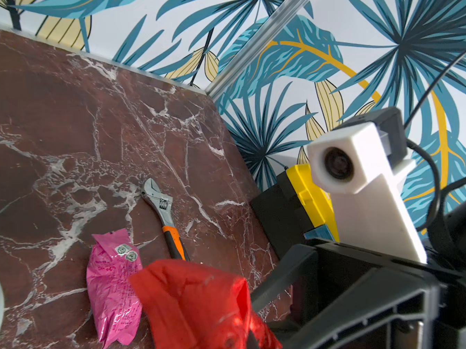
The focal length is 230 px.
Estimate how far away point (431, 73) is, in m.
0.526
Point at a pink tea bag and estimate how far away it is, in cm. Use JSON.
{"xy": [114, 262], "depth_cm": 25.5}
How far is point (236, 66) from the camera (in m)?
0.734
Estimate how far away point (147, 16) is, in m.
0.463
